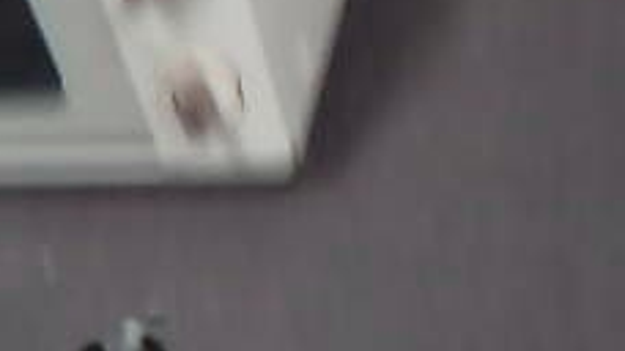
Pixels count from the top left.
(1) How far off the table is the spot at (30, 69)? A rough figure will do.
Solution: Approx. 9 centimetres
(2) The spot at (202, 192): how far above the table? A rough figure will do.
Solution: Approx. 0 centimetres
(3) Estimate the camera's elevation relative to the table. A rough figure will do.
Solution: Approx. 40 centimetres
